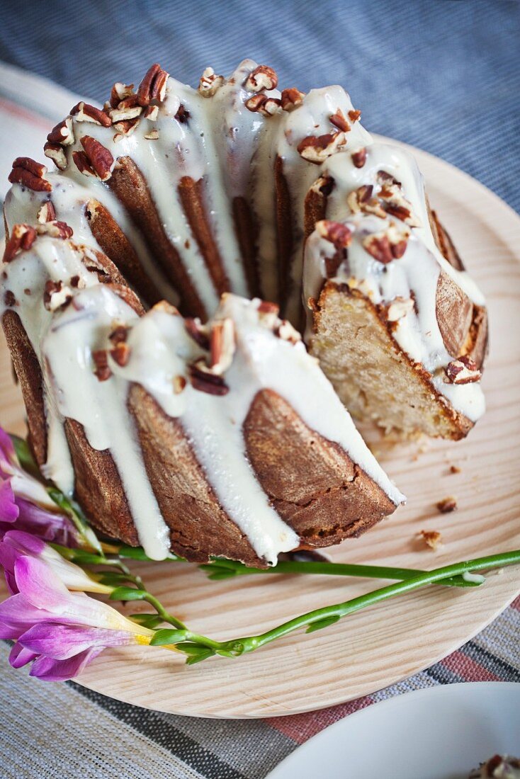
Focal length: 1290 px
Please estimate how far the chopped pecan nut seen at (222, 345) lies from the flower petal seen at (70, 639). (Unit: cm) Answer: 11.8
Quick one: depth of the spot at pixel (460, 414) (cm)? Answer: 49.0
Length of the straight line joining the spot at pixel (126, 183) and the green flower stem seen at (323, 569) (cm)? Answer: 16.0
